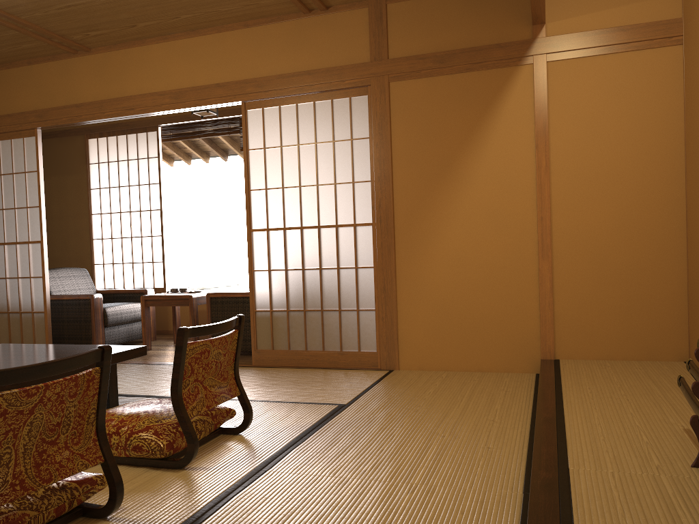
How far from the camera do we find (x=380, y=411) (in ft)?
10.0

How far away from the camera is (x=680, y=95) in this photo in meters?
3.51

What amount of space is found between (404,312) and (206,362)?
1.89m

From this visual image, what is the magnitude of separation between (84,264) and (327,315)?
9.49 feet

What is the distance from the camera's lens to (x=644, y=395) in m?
2.81

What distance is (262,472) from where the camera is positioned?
2245mm

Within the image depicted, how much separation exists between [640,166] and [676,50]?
2.24 ft

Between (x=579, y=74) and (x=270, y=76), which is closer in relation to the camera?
(x=579, y=74)

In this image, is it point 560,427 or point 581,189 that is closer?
point 560,427

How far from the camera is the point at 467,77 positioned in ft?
12.7

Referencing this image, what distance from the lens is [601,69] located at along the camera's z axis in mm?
3636

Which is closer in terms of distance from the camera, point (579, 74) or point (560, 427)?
point (560, 427)

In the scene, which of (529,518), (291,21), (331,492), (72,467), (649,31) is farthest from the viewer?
(291,21)

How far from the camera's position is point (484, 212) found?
3888 mm

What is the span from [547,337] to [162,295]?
3.27 m

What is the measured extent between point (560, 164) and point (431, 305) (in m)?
1.19

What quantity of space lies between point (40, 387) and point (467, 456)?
1.52 meters

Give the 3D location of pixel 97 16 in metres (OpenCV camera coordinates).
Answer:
(-1.73, -1.78, 4.17)

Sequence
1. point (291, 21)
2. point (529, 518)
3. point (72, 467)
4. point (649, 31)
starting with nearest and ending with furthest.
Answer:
point (529, 518), point (72, 467), point (649, 31), point (291, 21)

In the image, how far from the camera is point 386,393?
3444 millimetres

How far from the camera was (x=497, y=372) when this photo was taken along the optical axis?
389 centimetres

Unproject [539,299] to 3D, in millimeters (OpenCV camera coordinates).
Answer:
(1195, 158, 3804)

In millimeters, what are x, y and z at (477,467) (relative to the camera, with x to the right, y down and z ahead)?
(468, 708, 2214)
